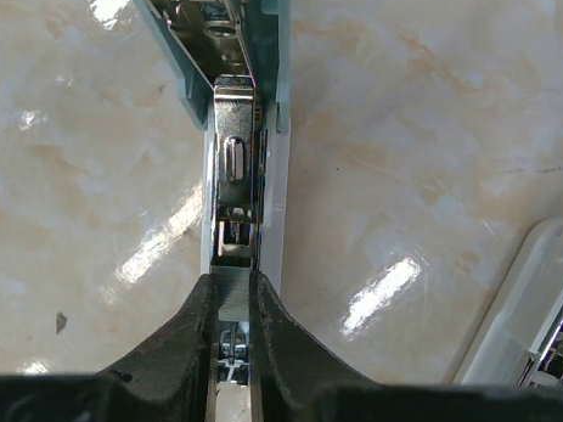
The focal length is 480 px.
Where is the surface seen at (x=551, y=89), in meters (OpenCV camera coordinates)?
(0.091, -0.041, 0.168)

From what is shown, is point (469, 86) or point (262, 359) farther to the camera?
point (469, 86)

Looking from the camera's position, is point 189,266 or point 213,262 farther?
point 189,266

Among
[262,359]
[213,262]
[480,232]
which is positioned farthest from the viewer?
[480,232]

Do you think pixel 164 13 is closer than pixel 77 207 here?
Yes

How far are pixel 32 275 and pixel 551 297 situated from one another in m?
0.187

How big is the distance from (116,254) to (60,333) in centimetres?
4.2

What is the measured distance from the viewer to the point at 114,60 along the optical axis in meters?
0.171

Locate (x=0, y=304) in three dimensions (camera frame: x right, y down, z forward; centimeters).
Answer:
(-11.5, 3.8, 18.6)

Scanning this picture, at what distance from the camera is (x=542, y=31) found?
0.541 feet

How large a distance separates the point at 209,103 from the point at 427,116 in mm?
79

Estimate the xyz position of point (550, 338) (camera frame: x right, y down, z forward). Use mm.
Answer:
(83, 39, 151)

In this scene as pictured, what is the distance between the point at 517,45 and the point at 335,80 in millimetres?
62

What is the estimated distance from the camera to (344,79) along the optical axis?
0.169 meters

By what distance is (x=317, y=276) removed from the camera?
0.590 feet

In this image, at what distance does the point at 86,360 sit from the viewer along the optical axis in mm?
188

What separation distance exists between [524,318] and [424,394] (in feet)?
0.482

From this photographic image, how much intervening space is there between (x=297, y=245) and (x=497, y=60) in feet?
0.307

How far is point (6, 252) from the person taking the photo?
0.183 m

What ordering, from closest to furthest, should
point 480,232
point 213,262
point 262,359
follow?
point 262,359, point 213,262, point 480,232

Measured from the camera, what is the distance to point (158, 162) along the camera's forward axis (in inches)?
6.92

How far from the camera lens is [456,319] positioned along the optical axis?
0.592ft

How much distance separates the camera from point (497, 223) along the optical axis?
0.573ft
